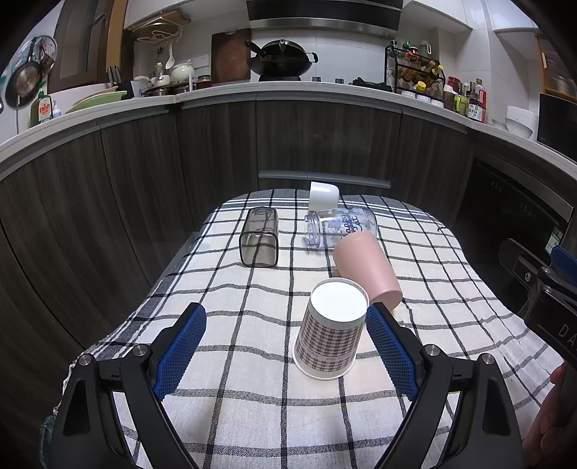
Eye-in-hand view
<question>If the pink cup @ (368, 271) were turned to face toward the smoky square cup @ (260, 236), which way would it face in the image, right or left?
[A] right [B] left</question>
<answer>B</answer>
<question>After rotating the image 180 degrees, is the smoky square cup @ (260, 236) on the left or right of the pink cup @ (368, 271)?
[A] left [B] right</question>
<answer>B</answer>
